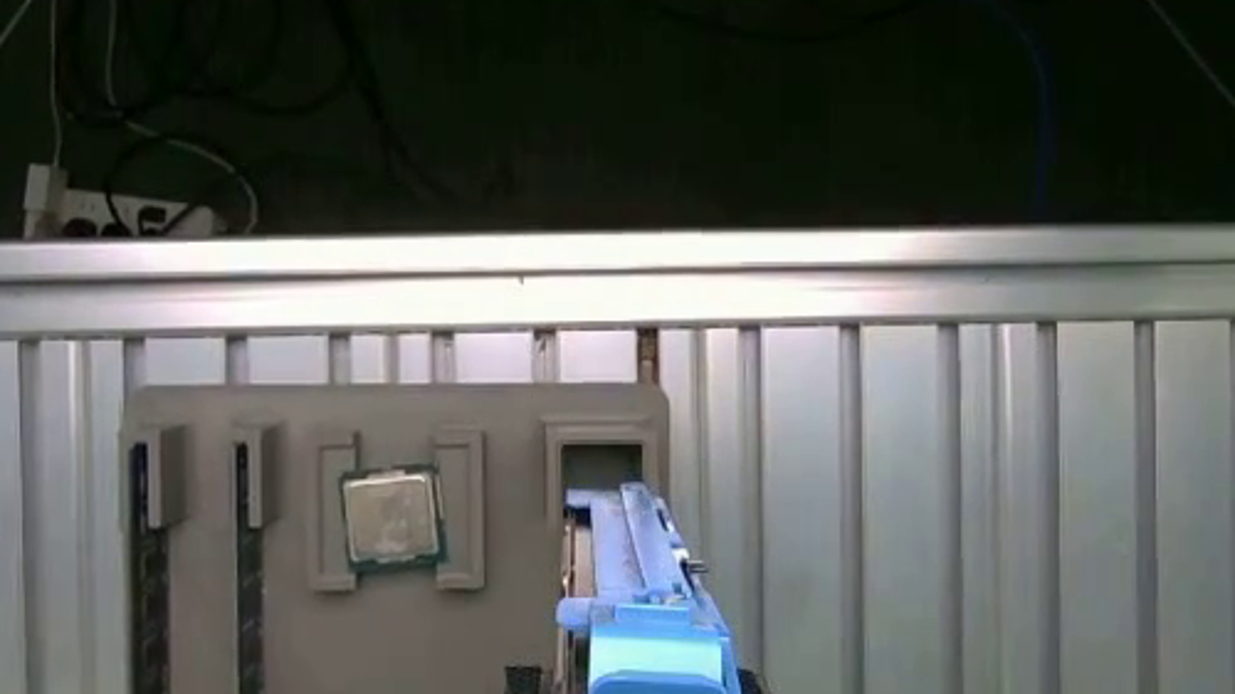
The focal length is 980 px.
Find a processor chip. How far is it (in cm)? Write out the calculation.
Location: (389, 505)
Endpoints: (388, 471), (396, 567)
Size in pixels = √((396 - 388)² + (567 - 471)²) = 96 px
Real size ≈ 3.6 cm
Distance from the camera = focal length × real size / size in pixels = 980 × 3.6 / 96 = 36.8 cm
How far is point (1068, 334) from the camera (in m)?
0.390
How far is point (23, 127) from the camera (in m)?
1.203
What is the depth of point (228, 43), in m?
1.208
